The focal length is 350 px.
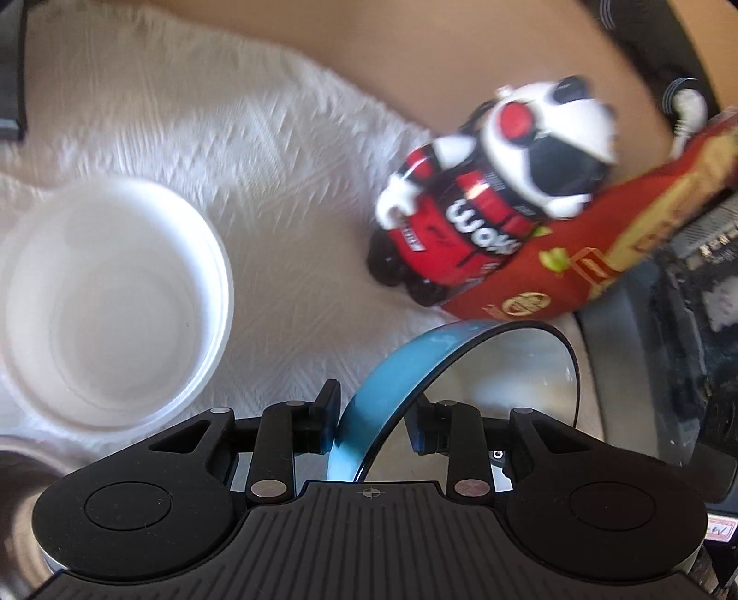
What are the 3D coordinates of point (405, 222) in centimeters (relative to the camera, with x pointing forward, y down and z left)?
(26.1, -6.4, -2.8)

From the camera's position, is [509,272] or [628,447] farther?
[628,447]

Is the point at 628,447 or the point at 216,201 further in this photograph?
the point at 628,447

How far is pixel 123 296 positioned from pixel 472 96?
0.34 metres

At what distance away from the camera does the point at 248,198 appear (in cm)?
24.1

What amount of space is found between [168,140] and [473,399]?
0.901ft

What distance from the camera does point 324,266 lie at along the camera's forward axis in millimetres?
289

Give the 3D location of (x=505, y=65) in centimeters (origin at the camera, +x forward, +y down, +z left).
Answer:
(23.6, -21.3, -12.1)

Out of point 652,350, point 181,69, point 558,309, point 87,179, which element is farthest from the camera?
point 652,350

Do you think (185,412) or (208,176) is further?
(208,176)

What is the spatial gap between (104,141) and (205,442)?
0.25 m

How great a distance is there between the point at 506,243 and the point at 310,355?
168 mm

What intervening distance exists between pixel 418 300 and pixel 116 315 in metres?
0.26

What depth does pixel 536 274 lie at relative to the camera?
267 millimetres

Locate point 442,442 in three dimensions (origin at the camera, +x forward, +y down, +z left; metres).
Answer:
(0.101, 0.043, -0.023)

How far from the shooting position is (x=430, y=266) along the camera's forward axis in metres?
0.27

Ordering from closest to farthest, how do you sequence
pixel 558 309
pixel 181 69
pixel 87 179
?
pixel 87 179, pixel 181 69, pixel 558 309

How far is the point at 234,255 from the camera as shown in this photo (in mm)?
247

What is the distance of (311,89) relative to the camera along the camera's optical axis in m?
0.25

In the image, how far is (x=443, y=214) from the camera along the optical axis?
0.23 meters

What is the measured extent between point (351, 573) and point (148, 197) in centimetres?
20.3

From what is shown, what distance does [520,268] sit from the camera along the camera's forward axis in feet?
0.88

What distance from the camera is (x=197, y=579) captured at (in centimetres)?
3.5
